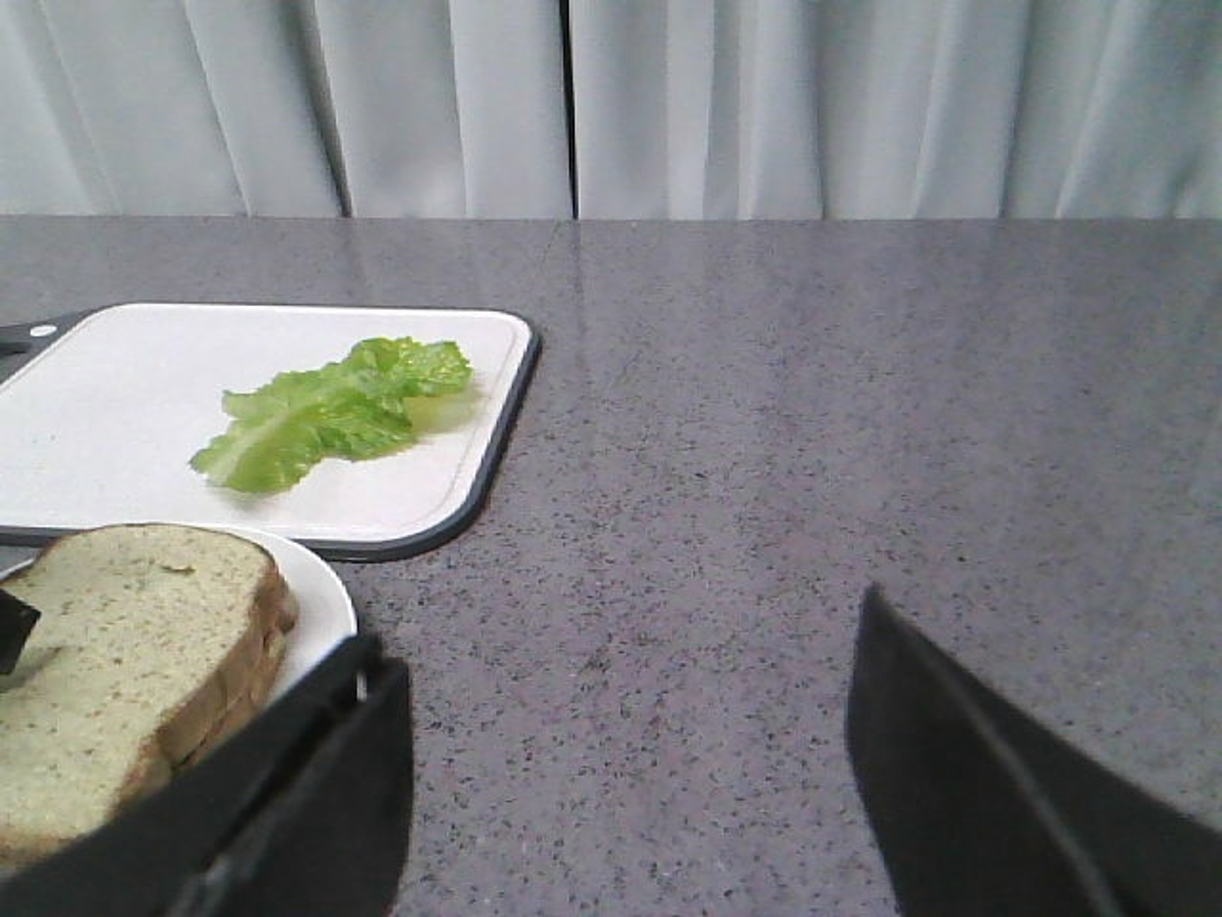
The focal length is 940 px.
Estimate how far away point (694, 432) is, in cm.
50.4
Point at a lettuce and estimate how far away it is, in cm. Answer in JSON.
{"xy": [340, 409], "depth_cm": 49.6}
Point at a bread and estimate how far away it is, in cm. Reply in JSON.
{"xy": [155, 650], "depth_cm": 32.6}
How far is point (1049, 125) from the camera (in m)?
0.709
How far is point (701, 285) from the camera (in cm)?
66.2
